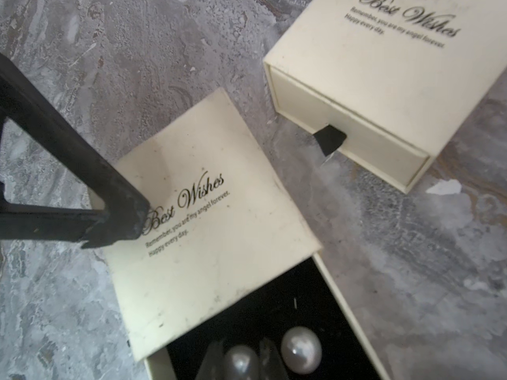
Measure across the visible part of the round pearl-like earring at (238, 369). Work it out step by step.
True size ≈ 1.1 cm
Edges: (223, 370), (258, 368)
Apparent size = √((258 − 223)² + (370 − 368)²) = 35 px
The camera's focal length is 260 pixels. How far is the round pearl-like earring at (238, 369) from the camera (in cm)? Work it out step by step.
Depth = focal length × true size / apparent size = 260 × 1.1 / 35 = 8.2 cm
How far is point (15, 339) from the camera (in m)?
0.158
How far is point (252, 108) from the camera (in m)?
0.156
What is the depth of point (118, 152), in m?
0.177
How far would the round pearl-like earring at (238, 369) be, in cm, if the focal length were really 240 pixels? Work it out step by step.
Depth = focal length × true size / apparent size = 240 × 1.1 / 35 = 7.5 cm
